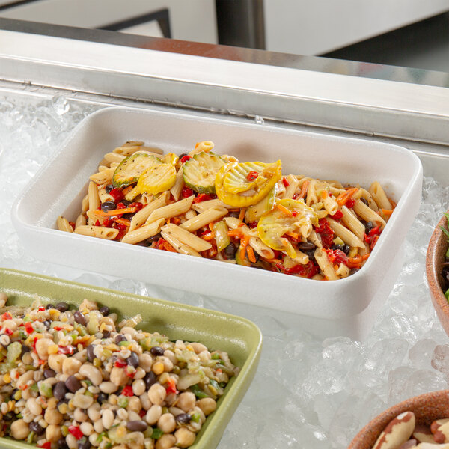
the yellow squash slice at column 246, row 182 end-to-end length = 5.6 cm
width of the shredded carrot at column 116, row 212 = 0.4 cm
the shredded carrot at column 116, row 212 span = 3.5 cm
